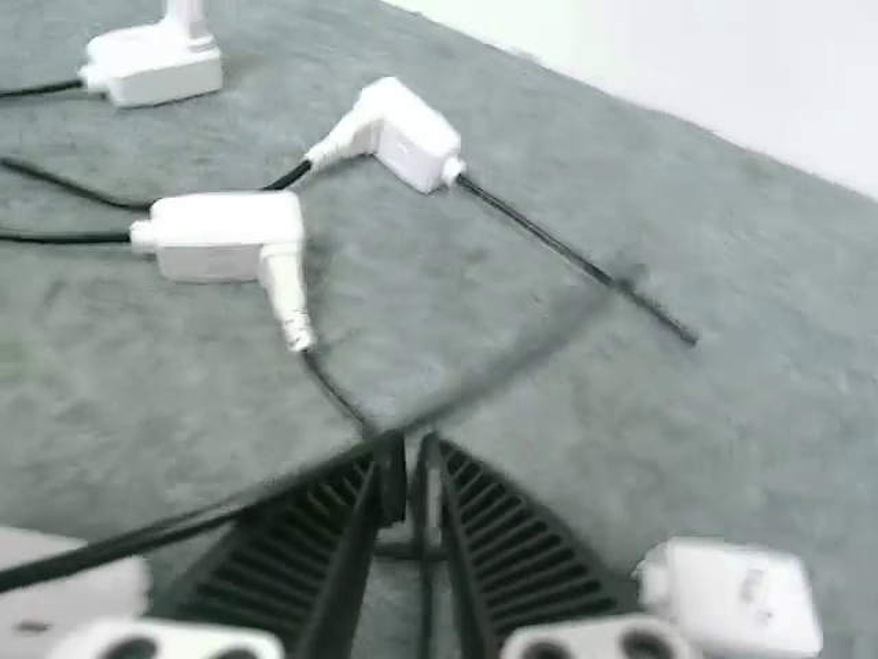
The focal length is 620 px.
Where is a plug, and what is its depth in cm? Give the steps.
Location: (166, 61)
Endpoints: (80, 71), (212, 40)
Span in the image = sqrt((212 - 80)^2 + (71 - 40)^2) = 136 px
True span: about 5.6 cm
Depth = focal length * true span / span in the image = 620 * 5.6 / 136 = 25.5 cm
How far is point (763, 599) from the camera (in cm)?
19.5
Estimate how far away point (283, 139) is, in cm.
28.8
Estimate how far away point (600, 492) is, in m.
0.225
